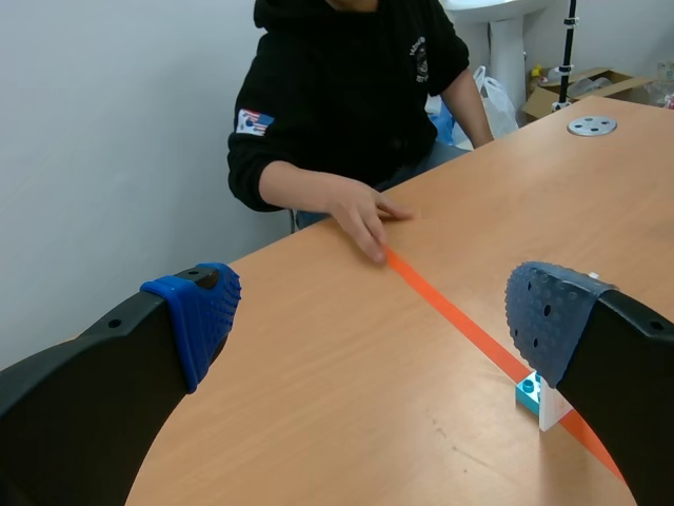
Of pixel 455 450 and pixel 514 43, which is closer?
pixel 455 450

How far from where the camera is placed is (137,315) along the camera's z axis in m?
0.09

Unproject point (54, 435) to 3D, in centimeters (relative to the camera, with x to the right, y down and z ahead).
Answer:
(-4.5, 2.8, 6.5)

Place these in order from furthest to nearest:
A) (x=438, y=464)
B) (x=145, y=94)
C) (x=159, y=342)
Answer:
(x=145, y=94) > (x=438, y=464) > (x=159, y=342)

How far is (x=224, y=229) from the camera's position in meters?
1.08

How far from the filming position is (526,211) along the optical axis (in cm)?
57.8

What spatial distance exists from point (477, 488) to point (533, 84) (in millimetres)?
2334

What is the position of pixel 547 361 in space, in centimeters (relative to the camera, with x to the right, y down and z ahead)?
(5.3, 2.6, 10.6)

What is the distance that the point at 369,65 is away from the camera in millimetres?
766

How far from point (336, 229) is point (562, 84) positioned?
1.36 metres

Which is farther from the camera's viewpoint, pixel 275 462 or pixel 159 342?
pixel 275 462

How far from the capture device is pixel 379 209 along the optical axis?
2.066 ft

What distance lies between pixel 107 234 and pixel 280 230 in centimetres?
49.6

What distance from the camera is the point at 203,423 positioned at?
42.3 cm

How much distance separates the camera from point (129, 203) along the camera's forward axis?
0.87 meters

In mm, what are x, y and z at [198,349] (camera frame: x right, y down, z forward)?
(-36, 22, 104)

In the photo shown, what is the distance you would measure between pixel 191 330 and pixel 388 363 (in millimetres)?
353

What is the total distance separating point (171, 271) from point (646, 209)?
0.93 m

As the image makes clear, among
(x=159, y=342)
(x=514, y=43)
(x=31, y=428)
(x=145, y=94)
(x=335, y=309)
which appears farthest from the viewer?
(x=514, y=43)

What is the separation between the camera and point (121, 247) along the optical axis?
2.892 feet

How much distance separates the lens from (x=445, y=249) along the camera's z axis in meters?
0.55

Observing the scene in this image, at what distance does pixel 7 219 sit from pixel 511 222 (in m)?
0.83

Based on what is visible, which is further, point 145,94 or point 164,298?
point 145,94
